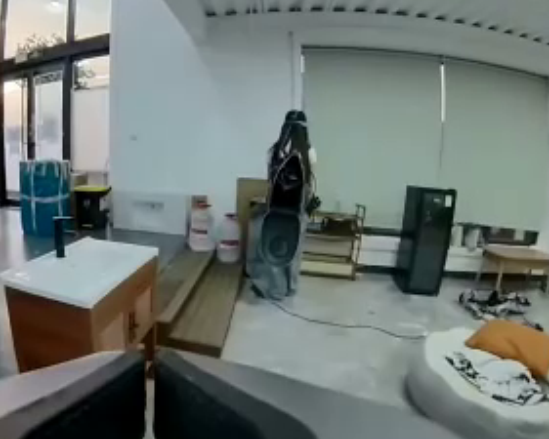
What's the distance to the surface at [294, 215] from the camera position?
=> I'd say 254 centimetres.
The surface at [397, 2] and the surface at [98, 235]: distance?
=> roughly 433 centimetres
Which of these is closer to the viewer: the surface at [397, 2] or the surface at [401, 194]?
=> The surface at [397, 2] is closest.
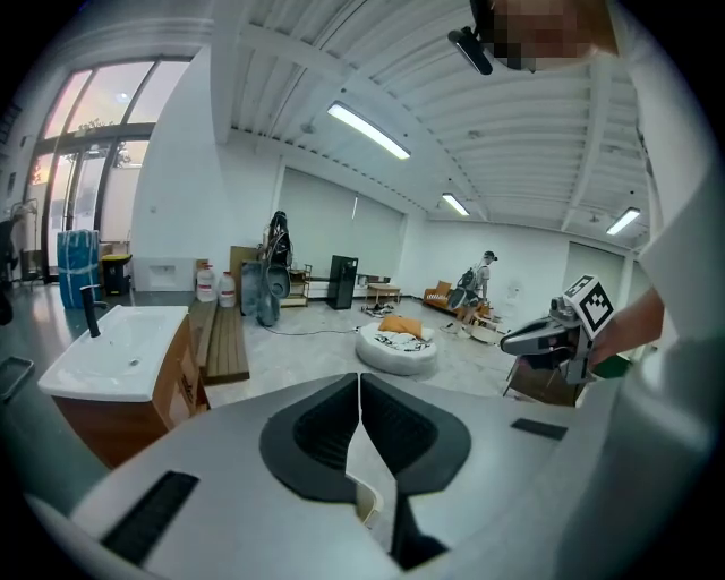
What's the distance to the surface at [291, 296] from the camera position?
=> I'd say 315 centimetres.
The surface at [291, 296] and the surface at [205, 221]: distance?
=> roughly 198 centimetres
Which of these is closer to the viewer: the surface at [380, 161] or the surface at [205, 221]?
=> The surface at [205, 221] is closest.
